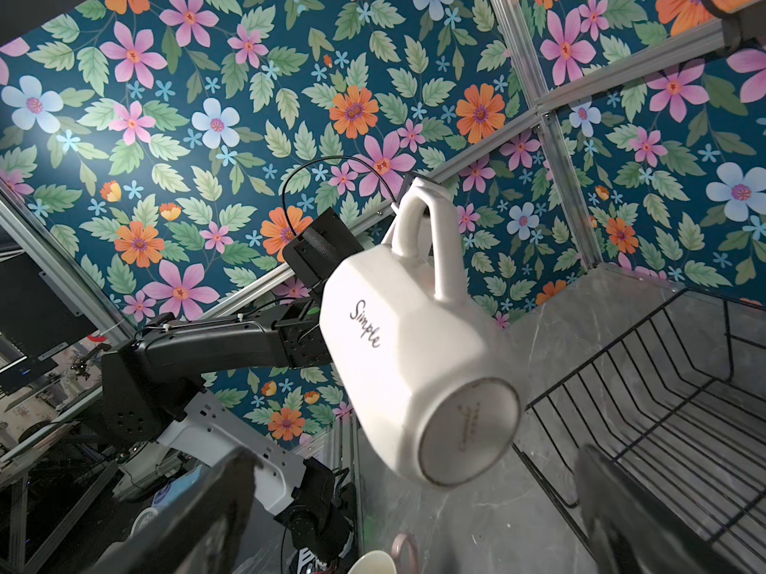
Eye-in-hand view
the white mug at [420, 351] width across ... 72 mm
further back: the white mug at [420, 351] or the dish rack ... the dish rack
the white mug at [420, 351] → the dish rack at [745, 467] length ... 480 mm
